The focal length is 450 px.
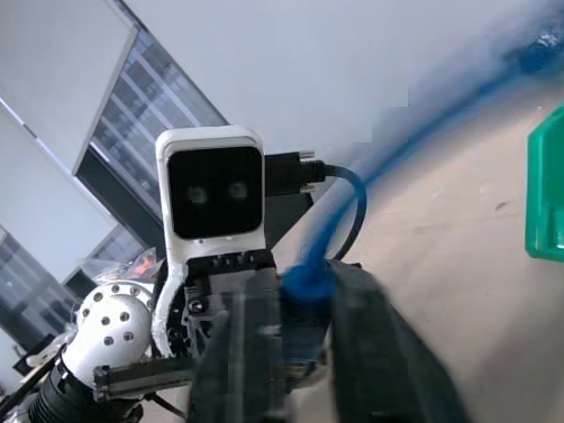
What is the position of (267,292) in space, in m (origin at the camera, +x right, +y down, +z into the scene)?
(-0.003, 0.015, 0.084)

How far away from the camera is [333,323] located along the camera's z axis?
0.077 meters

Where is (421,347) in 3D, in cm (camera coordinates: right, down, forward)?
(2.2, 2.1, 7.0)

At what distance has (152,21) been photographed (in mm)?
1249

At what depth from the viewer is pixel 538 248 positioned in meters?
0.218

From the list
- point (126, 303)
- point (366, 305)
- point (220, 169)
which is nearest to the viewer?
point (366, 305)

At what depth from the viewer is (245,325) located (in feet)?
0.242

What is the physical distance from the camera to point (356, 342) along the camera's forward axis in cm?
6.8

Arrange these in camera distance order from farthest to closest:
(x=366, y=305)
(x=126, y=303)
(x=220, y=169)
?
1. (x=126, y=303)
2. (x=220, y=169)
3. (x=366, y=305)

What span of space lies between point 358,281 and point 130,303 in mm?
205

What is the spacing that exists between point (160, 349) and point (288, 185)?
10.7 centimetres

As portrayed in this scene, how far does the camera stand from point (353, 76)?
88.2 centimetres

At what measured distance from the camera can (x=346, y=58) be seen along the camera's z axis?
34.27 inches

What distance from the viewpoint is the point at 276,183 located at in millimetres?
214

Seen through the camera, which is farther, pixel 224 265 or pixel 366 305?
pixel 224 265

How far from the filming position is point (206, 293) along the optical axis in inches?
7.49

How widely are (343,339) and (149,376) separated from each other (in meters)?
0.143

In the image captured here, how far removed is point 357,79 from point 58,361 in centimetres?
76.8

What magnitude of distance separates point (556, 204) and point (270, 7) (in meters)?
0.832

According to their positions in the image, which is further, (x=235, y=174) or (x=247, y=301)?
(x=235, y=174)

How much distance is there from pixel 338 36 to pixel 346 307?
86.0 centimetres

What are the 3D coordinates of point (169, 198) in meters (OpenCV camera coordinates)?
(-0.048, -0.006, 0.187)

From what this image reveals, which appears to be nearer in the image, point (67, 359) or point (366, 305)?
point (366, 305)
